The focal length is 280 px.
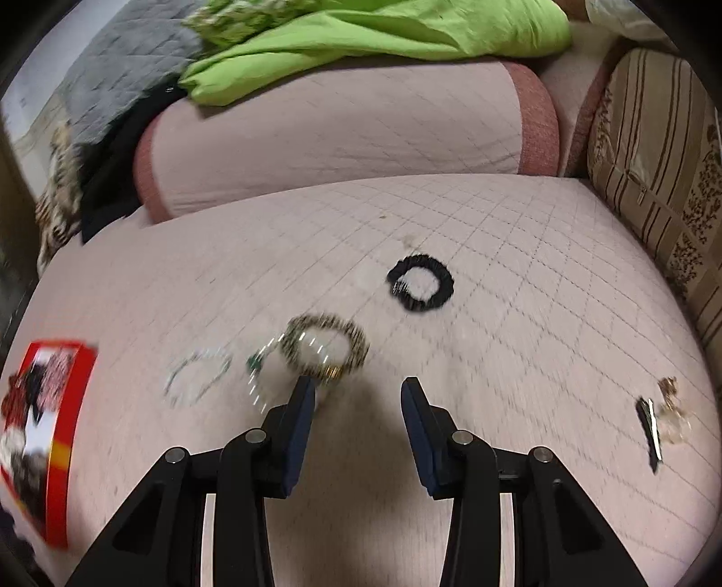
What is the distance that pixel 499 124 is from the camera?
304 millimetres

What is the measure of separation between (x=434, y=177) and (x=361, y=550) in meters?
0.416

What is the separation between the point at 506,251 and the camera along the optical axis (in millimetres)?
237

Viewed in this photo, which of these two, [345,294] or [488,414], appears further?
[345,294]

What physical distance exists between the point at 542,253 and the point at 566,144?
12.18 inches

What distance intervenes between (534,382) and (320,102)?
0.414m

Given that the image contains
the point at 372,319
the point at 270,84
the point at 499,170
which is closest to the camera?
the point at 372,319

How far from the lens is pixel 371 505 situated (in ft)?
0.443

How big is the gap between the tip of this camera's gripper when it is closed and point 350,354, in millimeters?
69

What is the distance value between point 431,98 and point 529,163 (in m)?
0.192

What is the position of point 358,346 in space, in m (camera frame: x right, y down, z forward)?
(0.002, 0.025, 0.201)

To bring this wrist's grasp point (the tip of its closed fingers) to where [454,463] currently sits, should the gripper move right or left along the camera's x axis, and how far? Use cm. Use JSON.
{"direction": "right", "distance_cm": 2.8}

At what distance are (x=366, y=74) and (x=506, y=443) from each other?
45.2cm

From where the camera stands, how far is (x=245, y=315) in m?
0.231

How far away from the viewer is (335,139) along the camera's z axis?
341mm

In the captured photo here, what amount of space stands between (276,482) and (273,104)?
0.438 m

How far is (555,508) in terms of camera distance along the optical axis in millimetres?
44

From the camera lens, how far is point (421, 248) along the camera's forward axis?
0.253m

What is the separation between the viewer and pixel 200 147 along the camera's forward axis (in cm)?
33.8

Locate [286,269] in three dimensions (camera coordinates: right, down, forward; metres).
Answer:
(-0.067, -0.040, 0.258)

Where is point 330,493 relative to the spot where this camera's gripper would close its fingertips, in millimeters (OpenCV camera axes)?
(-17, 74, 13)

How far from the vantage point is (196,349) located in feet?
0.707

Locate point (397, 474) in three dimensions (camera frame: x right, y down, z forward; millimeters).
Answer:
(25, 98, 145)

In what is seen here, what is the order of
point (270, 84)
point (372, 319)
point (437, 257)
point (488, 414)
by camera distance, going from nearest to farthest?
point (488, 414) < point (372, 319) < point (437, 257) < point (270, 84)

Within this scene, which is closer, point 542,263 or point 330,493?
point 330,493

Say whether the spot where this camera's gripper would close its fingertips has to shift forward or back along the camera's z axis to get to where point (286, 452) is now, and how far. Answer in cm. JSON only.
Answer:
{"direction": "back", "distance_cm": 5.6}
